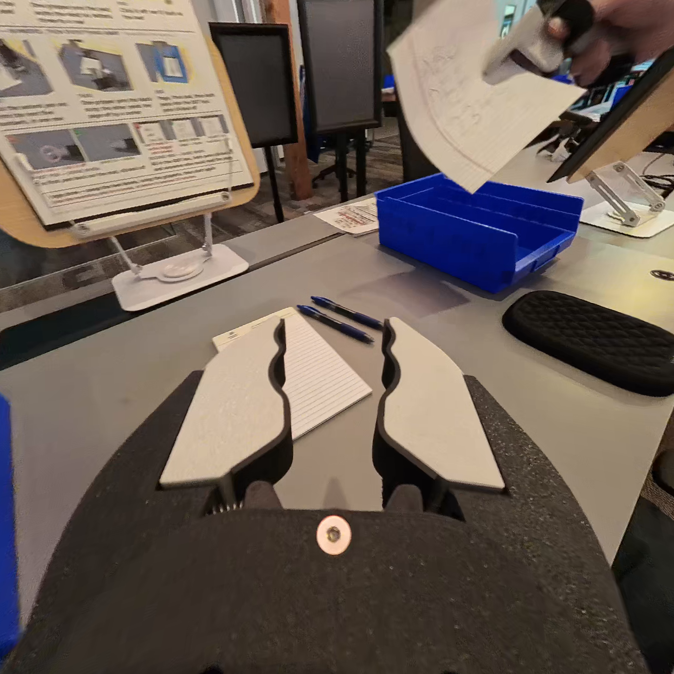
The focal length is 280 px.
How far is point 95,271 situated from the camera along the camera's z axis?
7.084 ft

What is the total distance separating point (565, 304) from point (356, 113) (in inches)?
34.83

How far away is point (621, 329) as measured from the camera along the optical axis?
1.157ft

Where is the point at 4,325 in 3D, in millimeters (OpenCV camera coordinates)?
(-533, -18, 453)

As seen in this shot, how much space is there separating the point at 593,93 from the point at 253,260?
216.2 centimetres

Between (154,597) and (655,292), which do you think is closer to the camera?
(154,597)

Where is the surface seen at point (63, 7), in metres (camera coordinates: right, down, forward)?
(-0.317, -0.381, 0.328)

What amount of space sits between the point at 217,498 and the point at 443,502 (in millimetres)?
50

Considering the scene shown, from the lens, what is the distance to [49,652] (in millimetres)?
40

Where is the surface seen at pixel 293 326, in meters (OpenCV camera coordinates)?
(-0.064, -0.015, 0.412)

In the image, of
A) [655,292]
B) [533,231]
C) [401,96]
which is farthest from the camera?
[533,231]

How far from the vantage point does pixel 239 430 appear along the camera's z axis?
2.85 inches

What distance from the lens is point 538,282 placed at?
475 mm

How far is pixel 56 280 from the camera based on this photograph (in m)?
2.09

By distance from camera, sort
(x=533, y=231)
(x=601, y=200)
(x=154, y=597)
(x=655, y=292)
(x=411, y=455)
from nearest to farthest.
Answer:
(x=154, y=597) < (x=411, y=455) < (x=655, y=292) < (x=533, y=231) < (x=601, y=200)

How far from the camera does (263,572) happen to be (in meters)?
0.04

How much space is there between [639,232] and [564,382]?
62.2cm

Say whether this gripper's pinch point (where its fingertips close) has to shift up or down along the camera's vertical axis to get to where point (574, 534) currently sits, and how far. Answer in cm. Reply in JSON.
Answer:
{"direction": "down", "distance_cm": 4.5}

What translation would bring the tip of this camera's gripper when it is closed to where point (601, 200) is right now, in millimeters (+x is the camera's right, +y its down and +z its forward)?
(771, -389, 678)

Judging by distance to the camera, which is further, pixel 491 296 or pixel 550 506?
pixel 491 296

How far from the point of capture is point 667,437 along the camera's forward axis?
3.170ft

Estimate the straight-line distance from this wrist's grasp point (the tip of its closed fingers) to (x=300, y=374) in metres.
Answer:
0.21

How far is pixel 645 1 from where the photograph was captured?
258mm

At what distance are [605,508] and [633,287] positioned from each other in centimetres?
39.9

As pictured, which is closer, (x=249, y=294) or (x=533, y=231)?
(x=249, y=294)

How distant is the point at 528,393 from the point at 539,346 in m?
0.08

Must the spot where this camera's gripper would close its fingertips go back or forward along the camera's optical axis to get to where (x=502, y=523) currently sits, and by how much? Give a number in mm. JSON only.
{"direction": "back", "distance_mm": 89}
